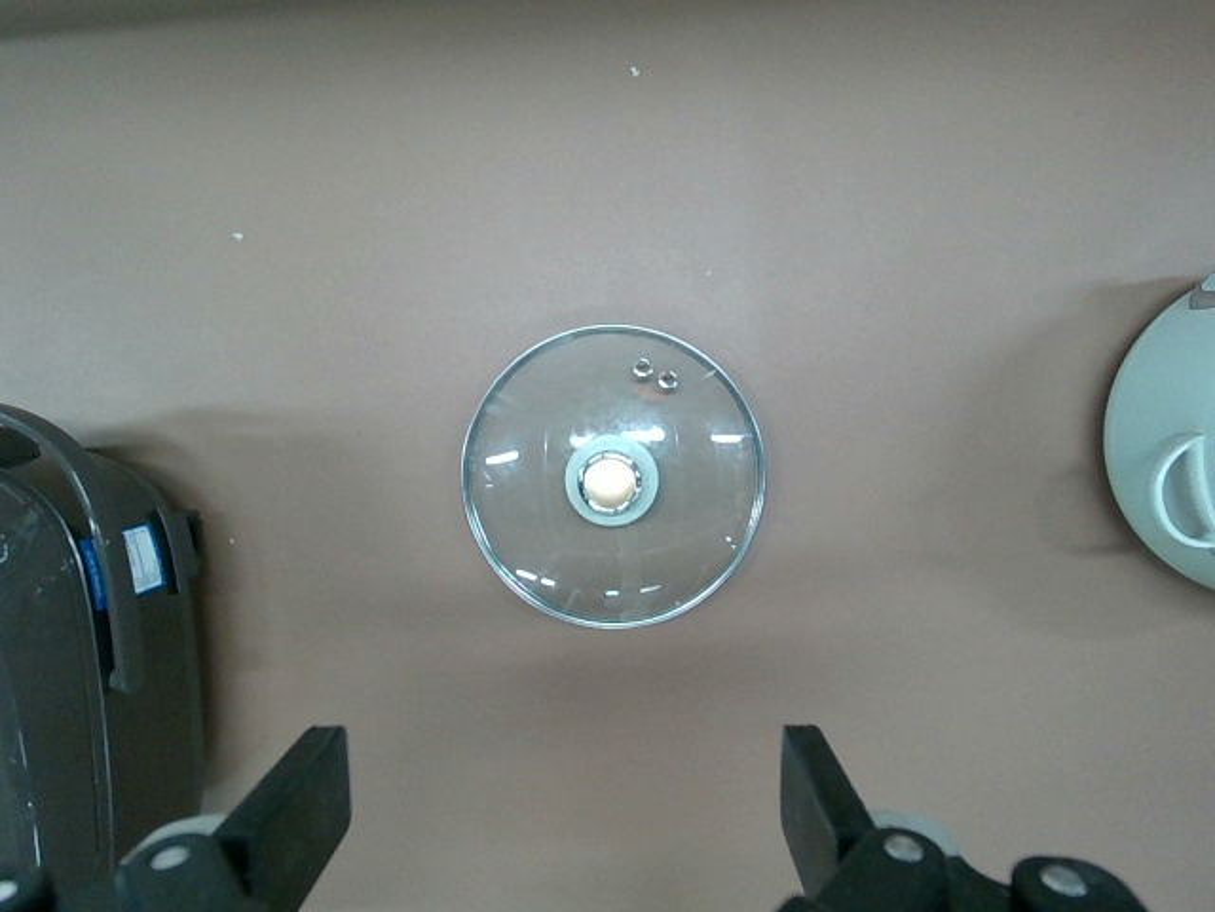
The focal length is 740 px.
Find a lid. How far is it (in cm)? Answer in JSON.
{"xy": [614, 447], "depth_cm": 55.9}
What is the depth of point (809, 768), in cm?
13.0
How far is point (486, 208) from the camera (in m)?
0.575
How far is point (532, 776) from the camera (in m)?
0.599
